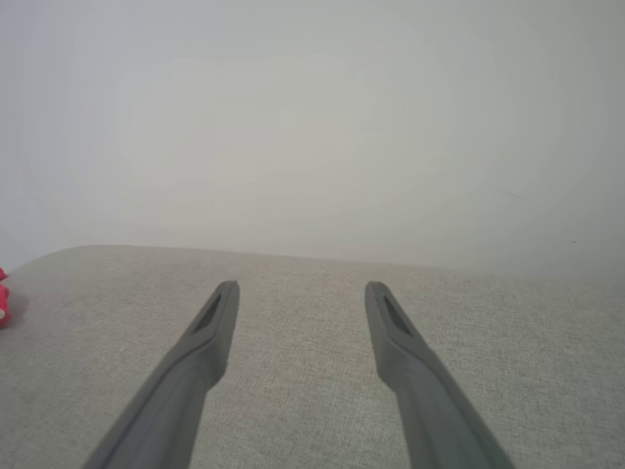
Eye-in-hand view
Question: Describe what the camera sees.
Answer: A mostly empty, grey-beige surface with a fine texture stretches out in front of a plain pale background. Two dark grey gripper fingers reach in from the bottom, and part of a red object shows at the left edge.

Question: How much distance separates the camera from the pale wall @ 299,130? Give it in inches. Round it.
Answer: 18 inches from the camera.

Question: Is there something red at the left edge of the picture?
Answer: Yes, there is.

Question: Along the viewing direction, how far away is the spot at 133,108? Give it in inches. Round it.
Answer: The camera is 20 inches from the spot at 133,108.

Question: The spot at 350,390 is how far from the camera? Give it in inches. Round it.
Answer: It's roughly 8 inches from the lens.

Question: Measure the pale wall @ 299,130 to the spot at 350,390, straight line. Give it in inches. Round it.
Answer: I'd say 14 inches.

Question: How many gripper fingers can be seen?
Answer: There are two gripper fingers.

